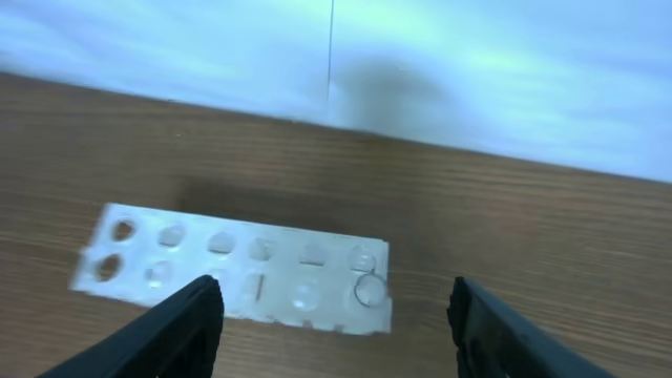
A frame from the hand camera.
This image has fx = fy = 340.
The point at [72, 64] or the point at [444, 92]: which one is nearer the camera?
[a] the point at [444, 92]
[b] the point at [72, 64]
-> a
Compute the depth of the point at [37, 232] in camera coordinates.
[a] 64 centimeters
[b] 30 centimeters
-> b
Which one is less deep in the scene, the point at [124, 111] or the point at [525, 308]?
[a] the point at [124, 111]
[b] the point at [525, 308]
-> b
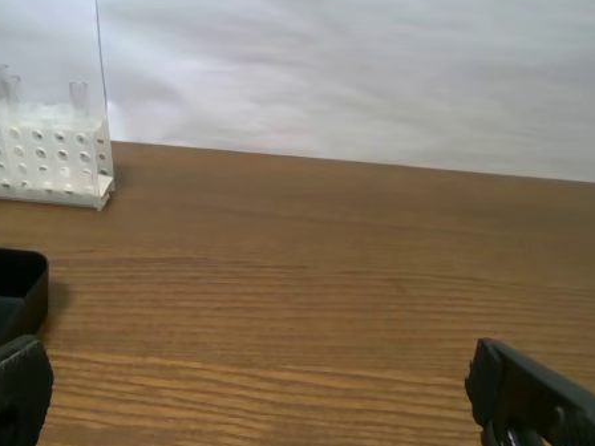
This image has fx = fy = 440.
The point at [510, 324] or the point at [546, 125]: which one is nearer the camera?
[a] the point at [510, 324]
[b] the point at [546, 125]
-> a
Compute the depth of the point at [52, 101] in camera coordinates.
[a] 37 centimeters
[b] 57 centimeters
-> b
Which one is less deep in the scene, the point at [221, 105] or the point at [69, 262]?
[a] the point at [69, 262]
[b] the point at [221, 105]
-> a
